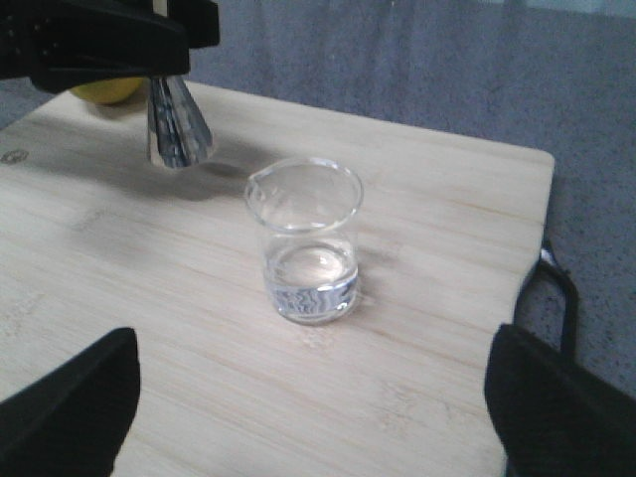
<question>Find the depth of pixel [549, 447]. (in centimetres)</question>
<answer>9.4 centimetres</answer>
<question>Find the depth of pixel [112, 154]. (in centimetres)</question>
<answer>32.8 centimetres</answer>
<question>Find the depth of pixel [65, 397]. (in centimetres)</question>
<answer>8.4 centimetres</answer>
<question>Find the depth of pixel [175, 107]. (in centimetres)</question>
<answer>27.1 centimetres</answer>
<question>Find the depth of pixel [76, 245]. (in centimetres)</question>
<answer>26.4 centimetres</answer>
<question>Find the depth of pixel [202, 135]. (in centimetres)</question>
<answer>28.8 centimetres</answer>
